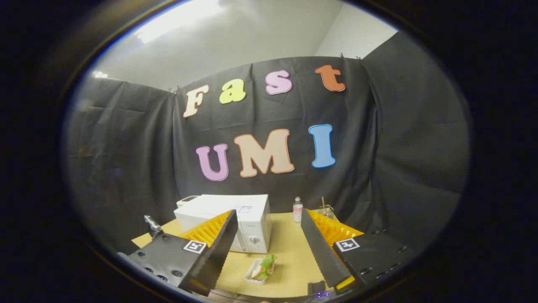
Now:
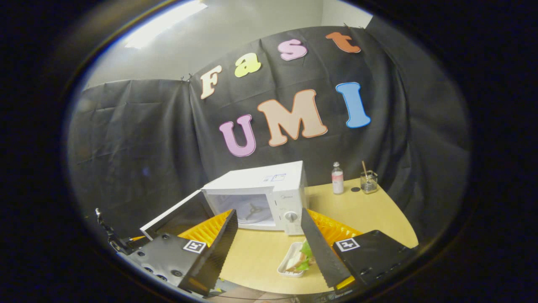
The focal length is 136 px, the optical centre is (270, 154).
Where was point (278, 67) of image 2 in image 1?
[260, 100]
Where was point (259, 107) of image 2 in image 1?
[236, 140]
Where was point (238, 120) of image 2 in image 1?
[215, 147]
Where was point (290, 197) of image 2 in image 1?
[253, 226]
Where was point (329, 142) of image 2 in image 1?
[294, 179]
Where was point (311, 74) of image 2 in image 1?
[289, 113]
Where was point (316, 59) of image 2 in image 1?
[298, 97]
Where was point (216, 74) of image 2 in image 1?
[202, 94]
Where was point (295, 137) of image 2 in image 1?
[264, 171]
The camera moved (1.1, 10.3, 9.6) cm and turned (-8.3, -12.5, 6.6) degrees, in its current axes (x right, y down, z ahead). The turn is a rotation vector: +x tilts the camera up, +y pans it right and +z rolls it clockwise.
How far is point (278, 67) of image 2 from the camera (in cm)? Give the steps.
In image 1: (260, 100)
Lens distortion: too large to triangulate
Depth by eye ~ 71.3 cm
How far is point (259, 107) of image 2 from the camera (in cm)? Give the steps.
In image 1: (236, 140)
Lens distortion: too large to triangulate
Depth by eye ~ 82.4 cm
